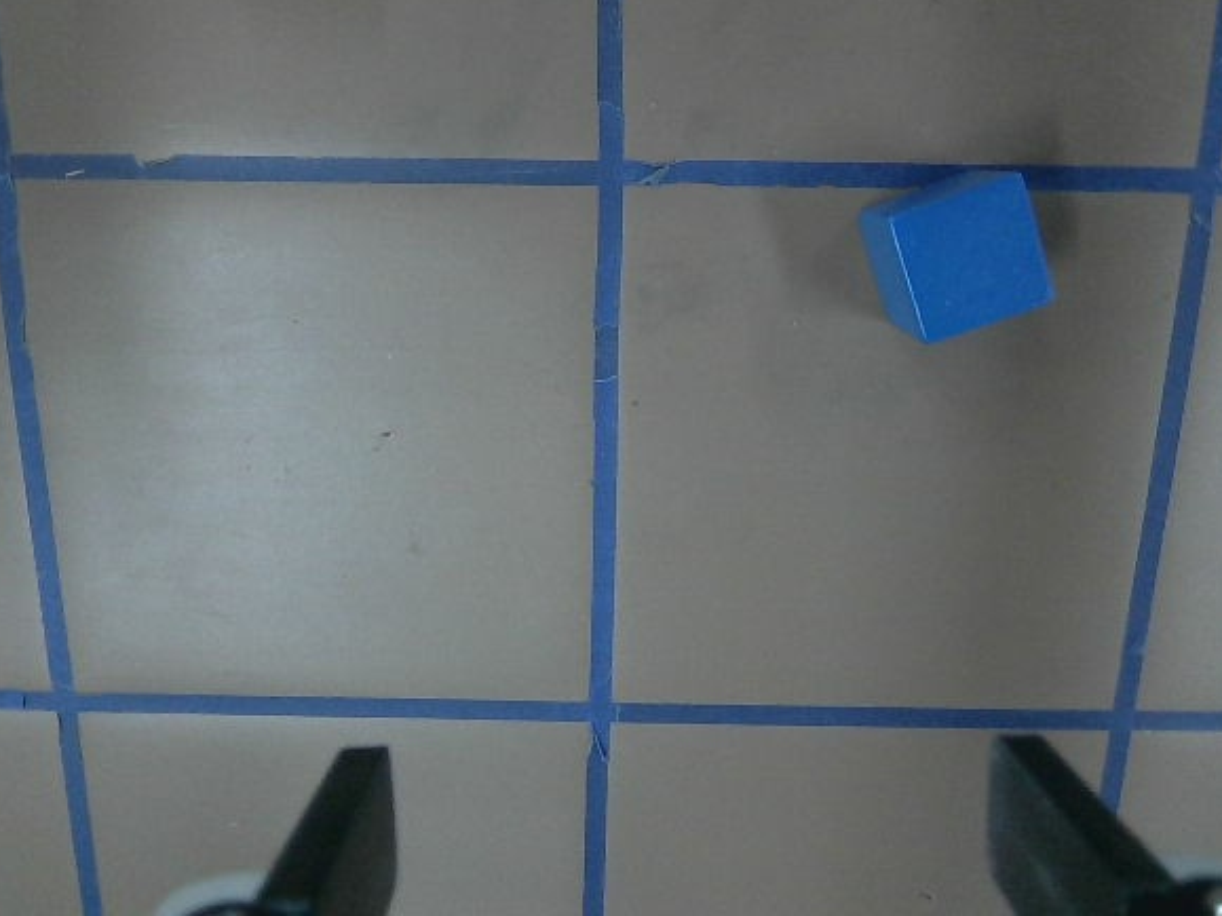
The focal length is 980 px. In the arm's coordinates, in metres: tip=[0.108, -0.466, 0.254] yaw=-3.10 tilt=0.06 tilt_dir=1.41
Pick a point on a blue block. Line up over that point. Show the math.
Blue block: at (957, 252)
Spot straight below the gripper: (648, 441)
Error right in the picture ≈ 0.109 m
Error up in the picture ≈ 0.078 m
Picture right, in the arm's axes = (cos(yaw), sin(yaw)) = (cos(-3.10), sin(-3.10)) = (-0.999, -0.042)
Picture up, in the arm's axes = (-sin(yaw), cos(yaw)) = (0.042, -0.999)
Move = error right * picture right + error up * picture up = 0.109 * (-0.999, -0.042) + 0.078 * (0.042, -0.999) = (-0.106, -0.083) m
Target = tip + move = (0.108, -0.466) + (-0.106, -0.083) = (0.002, -0.549) m
Distance to move = sqrt((-0.106)^2 + (-0.083)^2) = 0.135 m
Lined up before moving (within 0.02 m)? 0.135 >= 0.02, so no
